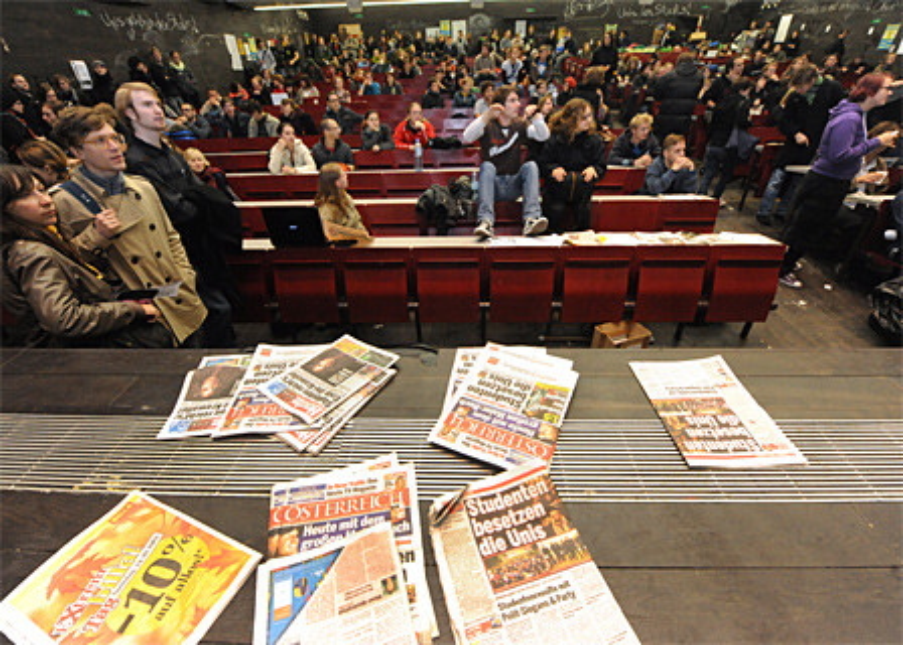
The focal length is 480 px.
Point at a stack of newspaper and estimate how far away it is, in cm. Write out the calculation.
Location: (281, 392)
Opposite edges: (170, 416), (396, 371)
Apparent span = √((396 - 170)² + (416 - 371)²) = 230 px
Real span ≈ 65.3 cm
Depth = focal length × real span / apparent span = 480 × 65.3 / 230 = 136.3 cm
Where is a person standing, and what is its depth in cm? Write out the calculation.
Location: (182, 208)
Opposite edges: (130, 83), (234, 345)
Apparent span = √((234 - 130)² + (345 - 83)²) = 282 px
Real span ≈ 122.1 cm
Depth = focal length × real span / apparent span = 480 × 122.1 / 282 = 207.8 cm
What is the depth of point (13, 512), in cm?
110.6
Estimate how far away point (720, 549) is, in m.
1.02
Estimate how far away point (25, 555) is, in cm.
103.5
